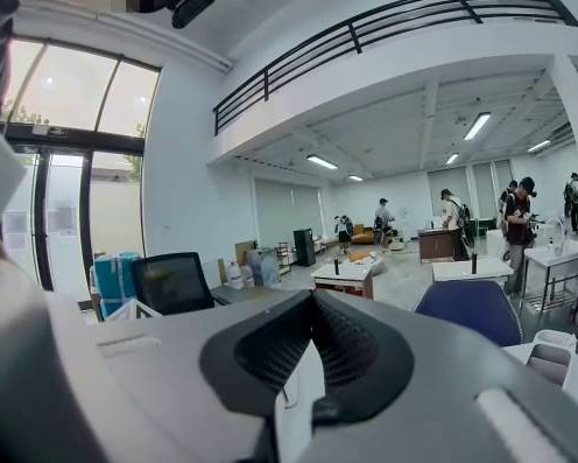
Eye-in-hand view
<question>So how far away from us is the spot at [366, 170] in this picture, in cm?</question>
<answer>about 495.4 centimeters</answer>
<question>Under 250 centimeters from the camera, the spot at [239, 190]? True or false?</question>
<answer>false</answer>
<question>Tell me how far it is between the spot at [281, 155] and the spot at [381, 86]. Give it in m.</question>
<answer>about 2.809 meters</answer>
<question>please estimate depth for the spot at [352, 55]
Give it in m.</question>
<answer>about 1.365 meters</answer>
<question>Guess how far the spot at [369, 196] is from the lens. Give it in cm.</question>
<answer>about 564.7 centimeters</answer>
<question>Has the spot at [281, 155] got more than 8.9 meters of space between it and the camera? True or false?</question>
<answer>false</answer>
